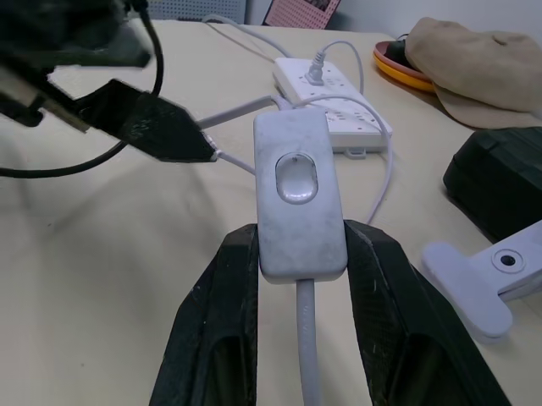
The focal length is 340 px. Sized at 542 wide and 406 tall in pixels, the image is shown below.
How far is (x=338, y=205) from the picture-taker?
0.093 meters

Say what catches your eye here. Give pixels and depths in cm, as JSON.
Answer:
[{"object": "switch", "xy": [298, 200], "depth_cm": 9.4}]

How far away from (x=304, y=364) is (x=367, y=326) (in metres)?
0.023

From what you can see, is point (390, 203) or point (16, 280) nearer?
point (16, 280)

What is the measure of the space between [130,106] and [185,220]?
108 millimetres

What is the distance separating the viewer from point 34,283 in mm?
191

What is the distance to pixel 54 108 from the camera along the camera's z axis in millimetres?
148

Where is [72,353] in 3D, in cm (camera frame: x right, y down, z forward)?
(-9.9, 7.7, 16.8)

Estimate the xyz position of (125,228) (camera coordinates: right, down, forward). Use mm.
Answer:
(-97, 18, 229)

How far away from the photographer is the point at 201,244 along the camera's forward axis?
23.2 centimetres

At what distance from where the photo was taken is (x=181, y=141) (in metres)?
0.150

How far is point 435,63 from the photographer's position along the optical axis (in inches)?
18.72

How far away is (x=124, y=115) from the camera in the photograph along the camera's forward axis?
0.153 meters

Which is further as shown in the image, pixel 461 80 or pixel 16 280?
pixel 461 80

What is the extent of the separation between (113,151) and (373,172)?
0.241 m

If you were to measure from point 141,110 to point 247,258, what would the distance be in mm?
110

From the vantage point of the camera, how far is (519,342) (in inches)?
8.44
